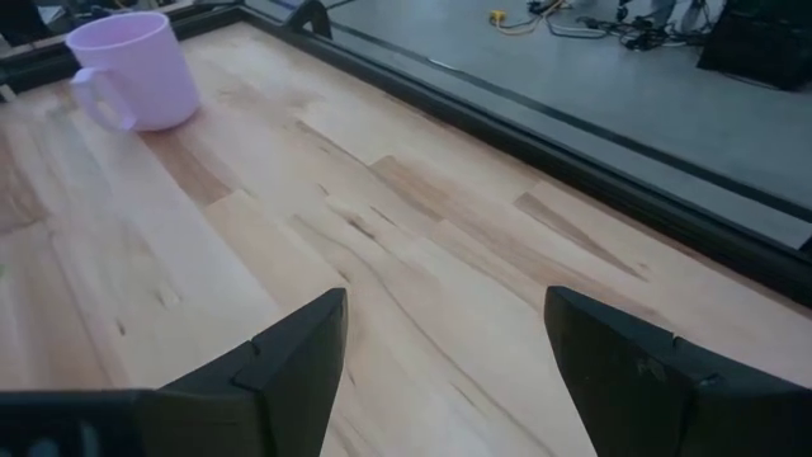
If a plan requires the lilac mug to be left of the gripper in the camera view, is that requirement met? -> yes
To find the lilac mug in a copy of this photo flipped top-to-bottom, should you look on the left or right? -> left
